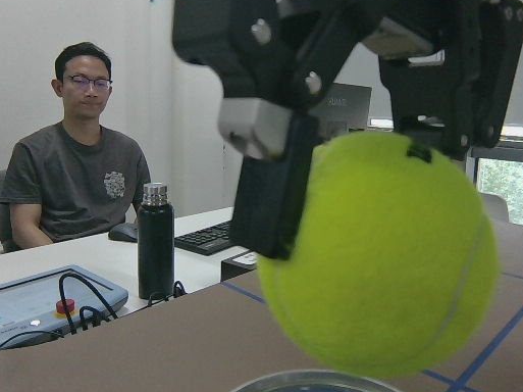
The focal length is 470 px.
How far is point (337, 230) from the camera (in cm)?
12.1
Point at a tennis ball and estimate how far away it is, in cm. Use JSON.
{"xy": [380, 291], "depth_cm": 12.2}
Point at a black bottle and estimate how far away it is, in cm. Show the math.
Location: (156, 210)
Endpoints: (138, 241), (172, 241)
Size in pixels = 172 - 138 = 34 px
Physical size ≈ 6.6 cm
Distance from the camera = focal length × physical size / size in pixels = 470 × 6.6 / 34 = 91.2 cm
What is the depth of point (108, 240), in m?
1.286
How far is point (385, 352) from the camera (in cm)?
13.0
